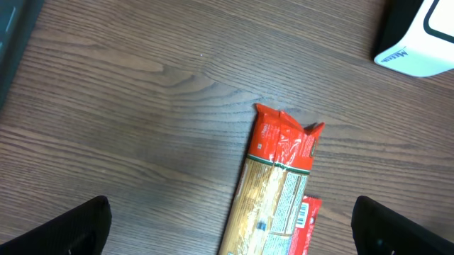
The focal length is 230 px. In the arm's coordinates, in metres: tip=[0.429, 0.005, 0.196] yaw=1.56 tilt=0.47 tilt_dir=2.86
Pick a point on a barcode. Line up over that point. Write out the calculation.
Barcode: at (305, 205)
Where the gripper would land: (205, 154)
Offset right in the picture ≈ 0.133 m
Offset up in the picture ≈ -0.068 m
Picture right, in the arm's axes = (cos(yaw), sin(yaw)) = (cos(1.56), sin(1.56)) = (0.011, 1.000)
Picture up, in the arm's axes = (-sin(yaw), cos(yaw)) = (-1.000, 0.011)
Move = offset right * picture right + offset up * picture up = 0.133 * (0.011, 1.000) + (-0.068) * (-1.000, 0.011) = (0.069, 0.132) m
Goal = tip + move = (0.429, 0.005) + (0.069, 0.132) = (0.498, 0.137) m
Distance to move = sqrt(0.069^2 + 0.132^2) = 0.149 m
Already lined up (within 0.02 m)? 0.149 >= 0.02, so no
